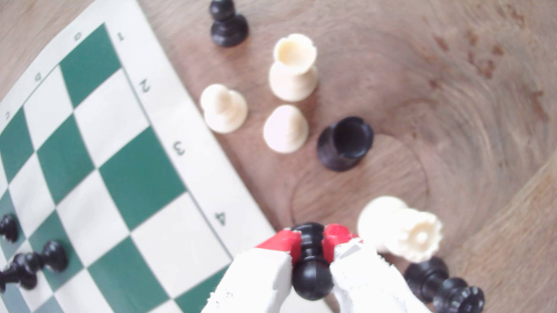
Can you see the wooden bench? Return a boolean. -> True
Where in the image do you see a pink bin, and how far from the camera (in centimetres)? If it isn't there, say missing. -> missing
Estimate the distance from the camera to the spot at (x=39, y=92). Measure in centimetres. Leave out the unit. -> 15.8
How far does the spot at (x=421, y=27) lie from the point of view of this shot, in centimetres? Leave out the unit. -> 16.4
